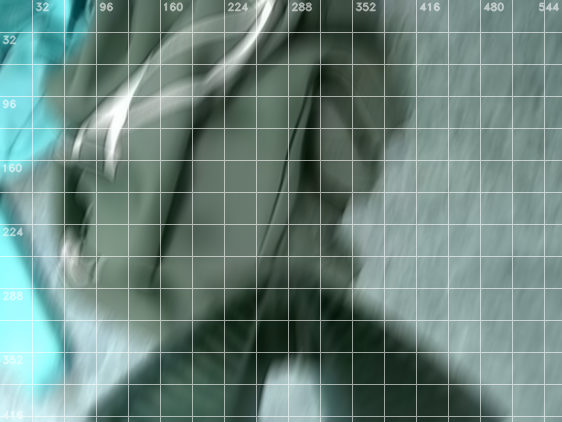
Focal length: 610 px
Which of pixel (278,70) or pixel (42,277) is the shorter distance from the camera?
pixel (278,70)
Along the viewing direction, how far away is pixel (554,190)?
0.226 metres
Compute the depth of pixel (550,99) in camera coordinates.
0.217 metres
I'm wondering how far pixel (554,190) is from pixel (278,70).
0.117 metres
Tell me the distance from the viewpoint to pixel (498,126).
0.222 metres
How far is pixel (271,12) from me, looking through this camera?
0.187 metres
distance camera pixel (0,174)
0.231 metres
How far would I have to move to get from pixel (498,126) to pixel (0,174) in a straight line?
0.185 metres
